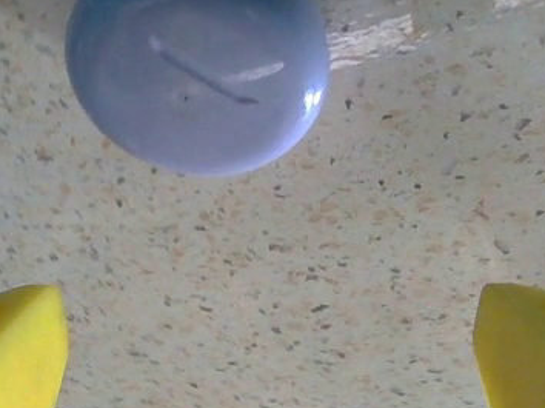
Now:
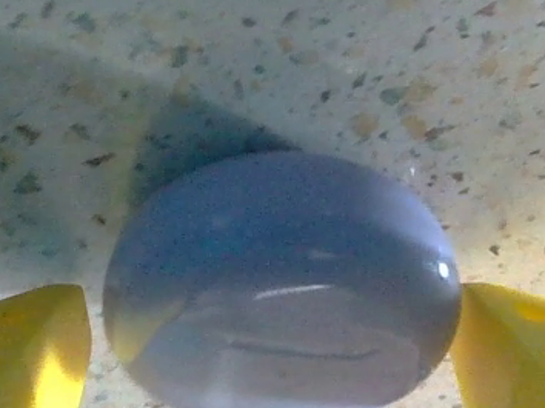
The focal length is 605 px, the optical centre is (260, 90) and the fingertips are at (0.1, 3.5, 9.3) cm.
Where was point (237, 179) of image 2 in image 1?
out of view
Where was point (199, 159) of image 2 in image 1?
out of view
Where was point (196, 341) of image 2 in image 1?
[133, 36]
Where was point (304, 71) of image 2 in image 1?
out of view
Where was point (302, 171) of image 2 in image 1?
out of view
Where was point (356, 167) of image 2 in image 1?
out of view
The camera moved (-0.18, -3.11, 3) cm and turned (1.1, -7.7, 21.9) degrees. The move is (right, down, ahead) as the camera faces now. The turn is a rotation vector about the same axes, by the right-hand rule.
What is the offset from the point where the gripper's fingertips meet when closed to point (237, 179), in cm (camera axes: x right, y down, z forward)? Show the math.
In image 1: out of view, so can't triangulate
Depth ≈ 7.3 cm
Right of the camera = (x − centre x) × depth / focal length = (237 − 260) × 7.3 / 605 = -0.3 cm
Down from the camera = (y − centre y) × depth / focal length = (179 − 90) × 7.3 / 605 = 1.1 cm
Offset = (right, down, depth) − fingertips = (-0.3, 1.1, 7.3) − (0.1, 3.5, 9.3) = (-0.4, -2.4, -2.0) cm
Between the fingers? no
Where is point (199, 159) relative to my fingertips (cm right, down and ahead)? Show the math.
In image 1: out of view, so can't triangulate
Depth ≈ 8.4 cm
Right of the camera = (x − centre x) × depth / focal length = (199 − 260) × 8.4 / 605 = -0.8 cm
Down from the camera = (y − centre y) × depth / focal length = (159 − 90) × 8.4 / 605 = 1.0 cm
Offset = (right, down, depth) − fingertips = (-0.8, 1.0, 8.4) − (0.1, 3.5, 9.3) = (-0.9, -2.5, -0.9) cm
Between the fingers? no
